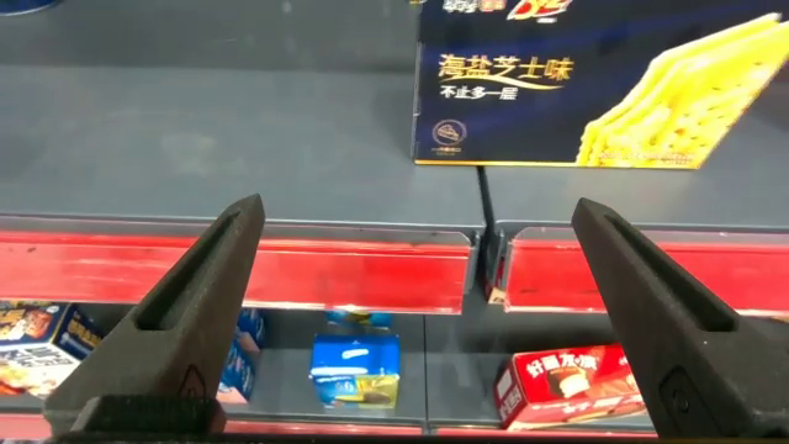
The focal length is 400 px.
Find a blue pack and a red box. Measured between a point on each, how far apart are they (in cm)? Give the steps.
Blue pack: at (354, 368), depth ≈ 43.8 cm
Red box: at (565, 386), depth ≈ 44.8 cm
Difference in the image plane ≈ 23.6 cm
Depth difference = 44.8 - 43.8 = 1.0 cm
Total distance = sqrt(difference in the image plane^2 + depth difference^2) = sqrt(23.6^2 + 1.0^2) = 23.6 cm
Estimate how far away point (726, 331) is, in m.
0.08
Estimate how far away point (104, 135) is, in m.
0.25
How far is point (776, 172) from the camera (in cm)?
22.6
